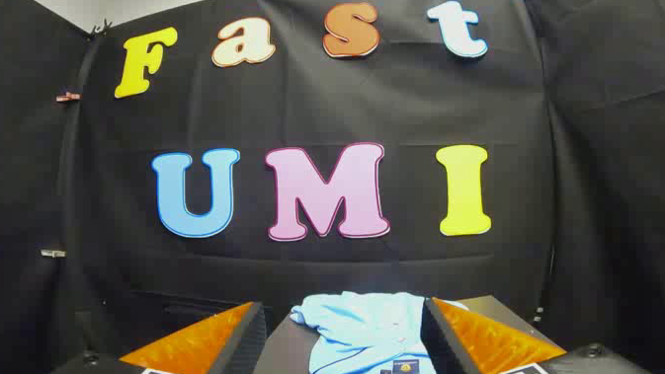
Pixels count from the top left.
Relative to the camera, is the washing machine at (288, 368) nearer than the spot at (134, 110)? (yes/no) yes
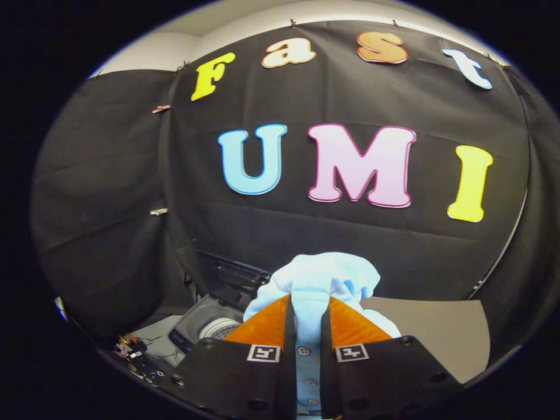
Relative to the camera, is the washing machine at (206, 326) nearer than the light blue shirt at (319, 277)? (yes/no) no
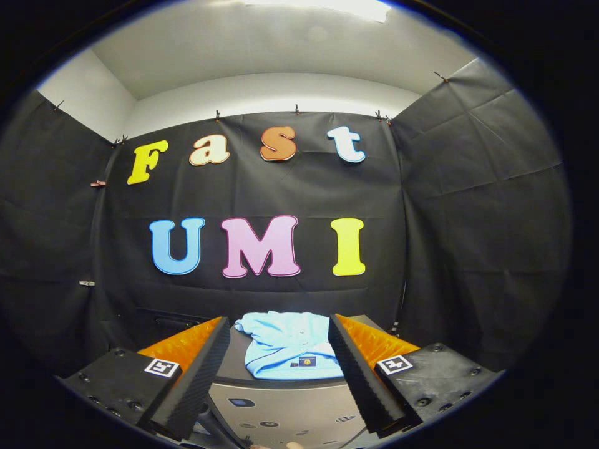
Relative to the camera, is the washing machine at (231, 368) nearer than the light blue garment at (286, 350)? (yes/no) yes
